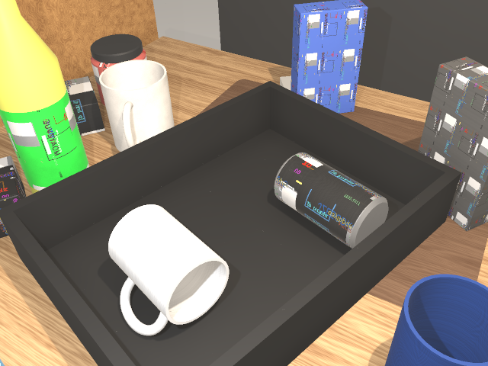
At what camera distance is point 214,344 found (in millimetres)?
459

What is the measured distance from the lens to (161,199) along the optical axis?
0.620 m

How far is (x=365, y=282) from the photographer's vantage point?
0.483 meters

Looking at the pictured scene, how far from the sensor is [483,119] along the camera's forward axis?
19.43 inches

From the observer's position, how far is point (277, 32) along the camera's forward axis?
1.134m

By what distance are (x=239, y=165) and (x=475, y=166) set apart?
0.296m

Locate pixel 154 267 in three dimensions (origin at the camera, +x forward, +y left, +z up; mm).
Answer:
(432, 80, -75)

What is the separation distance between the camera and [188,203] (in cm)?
61.2

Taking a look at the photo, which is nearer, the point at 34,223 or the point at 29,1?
the point at 34,223

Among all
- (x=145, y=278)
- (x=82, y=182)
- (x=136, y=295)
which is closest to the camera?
(x=145, y=278)

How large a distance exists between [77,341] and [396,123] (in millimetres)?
540

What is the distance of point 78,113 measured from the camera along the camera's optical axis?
0.719 m

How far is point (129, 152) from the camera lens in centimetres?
57.8

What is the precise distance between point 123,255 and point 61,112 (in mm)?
188

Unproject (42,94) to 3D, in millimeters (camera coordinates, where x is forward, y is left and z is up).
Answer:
(509, 213, 93)

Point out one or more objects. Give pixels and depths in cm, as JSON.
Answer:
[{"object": "box", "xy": [328, 52], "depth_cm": 69.8}, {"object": "can", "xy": [330, 198], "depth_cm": 52.5}]

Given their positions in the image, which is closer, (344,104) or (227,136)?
(227,136)

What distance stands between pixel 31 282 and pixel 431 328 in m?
0.410
